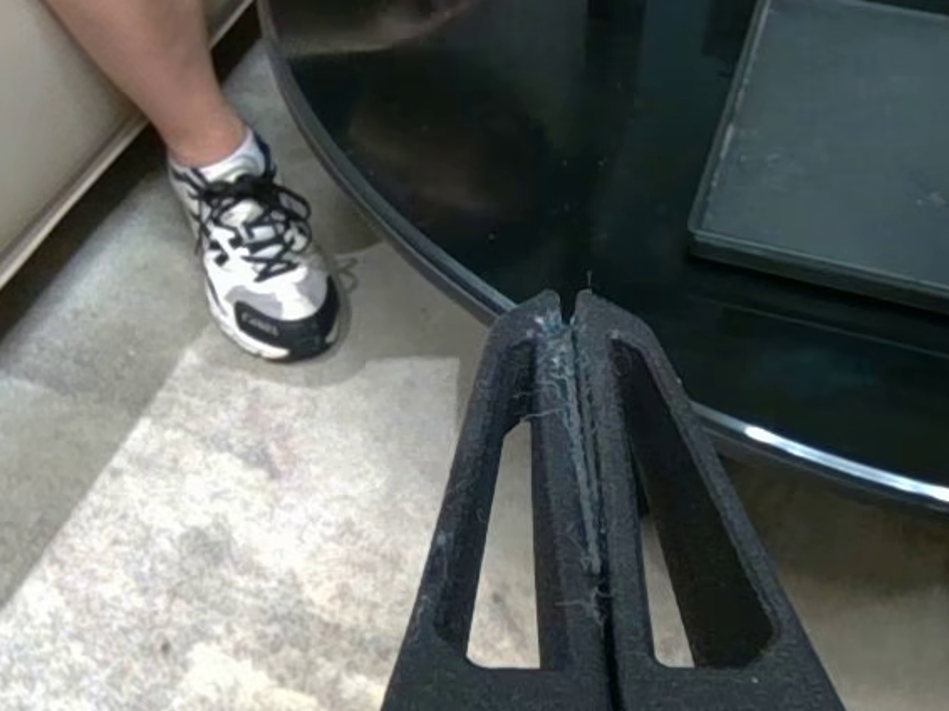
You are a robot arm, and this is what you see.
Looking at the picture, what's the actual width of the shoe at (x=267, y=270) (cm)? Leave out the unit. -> 10.3
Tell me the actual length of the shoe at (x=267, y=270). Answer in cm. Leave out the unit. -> 19.5
